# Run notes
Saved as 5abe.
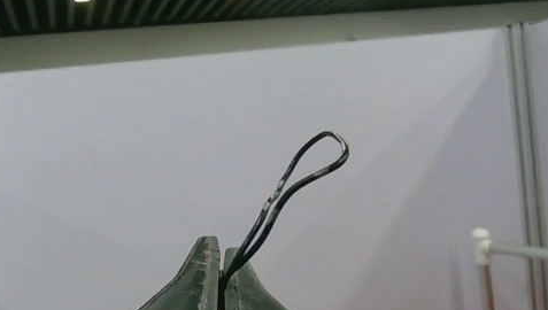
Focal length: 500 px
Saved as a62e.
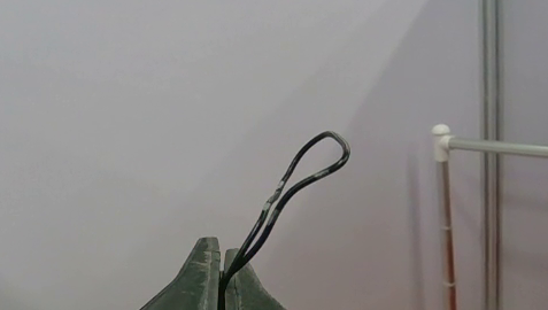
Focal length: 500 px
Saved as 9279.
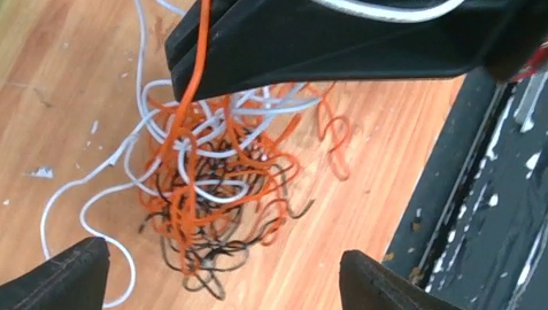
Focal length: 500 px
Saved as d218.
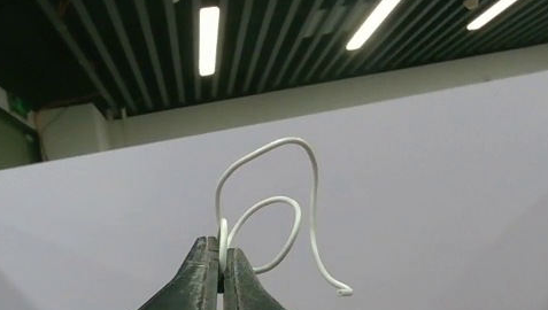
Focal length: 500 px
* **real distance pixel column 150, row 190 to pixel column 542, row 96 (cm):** 61.8
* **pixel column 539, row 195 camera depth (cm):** 79.7
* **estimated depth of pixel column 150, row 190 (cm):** 70.6
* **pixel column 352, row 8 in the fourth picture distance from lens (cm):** 327.3
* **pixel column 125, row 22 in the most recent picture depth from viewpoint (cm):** 276.3
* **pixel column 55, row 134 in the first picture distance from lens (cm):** 69.5
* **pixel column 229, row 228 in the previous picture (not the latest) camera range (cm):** 32.0
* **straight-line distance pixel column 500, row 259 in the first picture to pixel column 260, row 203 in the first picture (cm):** 54.9
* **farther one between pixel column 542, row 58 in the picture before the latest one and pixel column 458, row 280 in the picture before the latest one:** pixel column 458, row 280 in the picture before the latest one
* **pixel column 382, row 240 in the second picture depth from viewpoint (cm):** 96.8
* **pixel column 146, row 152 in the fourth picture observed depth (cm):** 71.2
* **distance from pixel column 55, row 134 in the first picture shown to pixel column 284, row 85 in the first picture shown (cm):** 37.4
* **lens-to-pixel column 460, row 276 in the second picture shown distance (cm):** 109.4
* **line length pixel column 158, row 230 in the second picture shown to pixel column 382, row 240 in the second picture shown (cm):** 44.6
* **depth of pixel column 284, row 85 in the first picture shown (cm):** 84.6
